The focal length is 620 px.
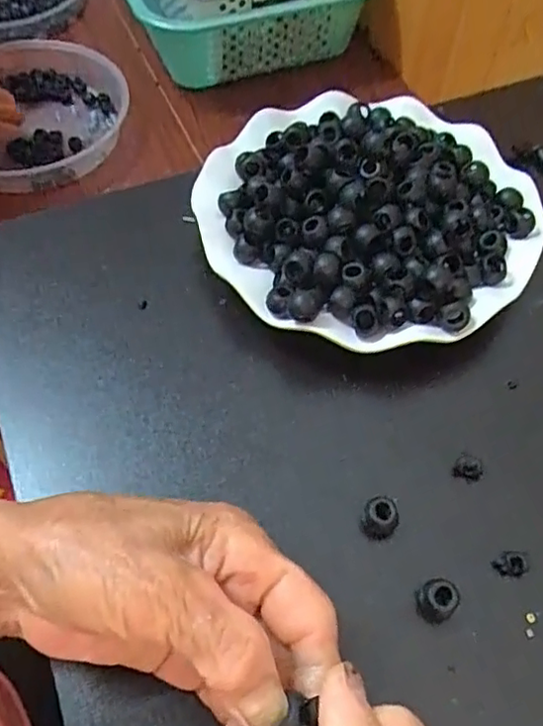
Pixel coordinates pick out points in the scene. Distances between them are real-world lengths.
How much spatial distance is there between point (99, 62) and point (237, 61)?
16.7 cm

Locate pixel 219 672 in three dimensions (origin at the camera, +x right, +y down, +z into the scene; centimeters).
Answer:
(-1.5, 9.0, 18.1)

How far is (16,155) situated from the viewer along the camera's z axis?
684 millimetres

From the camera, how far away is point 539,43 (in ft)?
1.849

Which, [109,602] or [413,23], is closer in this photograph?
[109,602]

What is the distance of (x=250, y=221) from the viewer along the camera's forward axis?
31.6cm

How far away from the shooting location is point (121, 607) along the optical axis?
0.607 feet

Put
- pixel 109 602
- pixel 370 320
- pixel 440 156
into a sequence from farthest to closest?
pixel 440 156 > pixel 370 320 > pixel 109 602

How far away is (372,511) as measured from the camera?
0.266 meters

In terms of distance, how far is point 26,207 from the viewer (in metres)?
0.715

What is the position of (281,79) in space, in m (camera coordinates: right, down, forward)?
(0.012, -0.348, 0.768)

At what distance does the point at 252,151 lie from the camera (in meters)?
0.356

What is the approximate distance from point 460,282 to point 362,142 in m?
0.087

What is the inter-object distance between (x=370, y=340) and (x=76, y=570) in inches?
6.56

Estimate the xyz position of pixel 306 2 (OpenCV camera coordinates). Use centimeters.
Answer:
(3.7, -38.6, 66.9)

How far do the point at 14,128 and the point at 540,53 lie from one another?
526 mm

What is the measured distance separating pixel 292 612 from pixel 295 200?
195 mm

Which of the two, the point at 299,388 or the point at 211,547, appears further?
the point at 299,388

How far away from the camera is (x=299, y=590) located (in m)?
0.215

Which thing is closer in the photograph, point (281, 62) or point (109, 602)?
point (109, 602)

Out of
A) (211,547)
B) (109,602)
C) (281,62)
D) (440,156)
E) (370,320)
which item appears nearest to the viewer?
(109,602)

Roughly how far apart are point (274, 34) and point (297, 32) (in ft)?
0.102

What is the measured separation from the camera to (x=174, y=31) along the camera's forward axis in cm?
68.2
